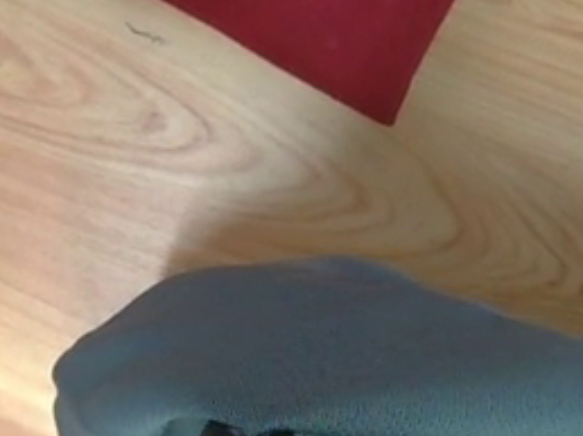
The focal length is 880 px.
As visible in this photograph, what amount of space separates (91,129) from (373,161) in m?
0.091

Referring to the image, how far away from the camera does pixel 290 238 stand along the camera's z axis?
0.287 metres

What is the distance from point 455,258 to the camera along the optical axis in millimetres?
285

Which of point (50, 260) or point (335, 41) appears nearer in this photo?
point (335, 41)

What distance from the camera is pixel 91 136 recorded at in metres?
0.286

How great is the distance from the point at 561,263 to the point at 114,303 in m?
0.146

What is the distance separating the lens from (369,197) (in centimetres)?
28.4

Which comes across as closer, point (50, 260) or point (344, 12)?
point (344, 12)

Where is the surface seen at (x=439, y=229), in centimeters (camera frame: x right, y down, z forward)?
(4.7, 0.4, 28.4)

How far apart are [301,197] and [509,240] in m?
0.067

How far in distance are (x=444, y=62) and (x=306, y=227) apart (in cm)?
6.6

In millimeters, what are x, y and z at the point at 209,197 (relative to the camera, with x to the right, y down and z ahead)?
(-27, -6, 287)

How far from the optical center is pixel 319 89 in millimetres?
256

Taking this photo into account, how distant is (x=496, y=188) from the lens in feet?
0.924

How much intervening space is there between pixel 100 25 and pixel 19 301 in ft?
0.311

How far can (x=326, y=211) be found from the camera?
0.286 metres

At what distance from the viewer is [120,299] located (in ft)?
0.960

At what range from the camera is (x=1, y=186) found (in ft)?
0.950

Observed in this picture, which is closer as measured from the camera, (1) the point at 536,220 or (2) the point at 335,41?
(2) the point at 335,41

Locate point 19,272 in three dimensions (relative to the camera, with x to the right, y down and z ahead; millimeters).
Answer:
(-92, 18, 293)

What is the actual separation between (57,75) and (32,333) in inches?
3.39
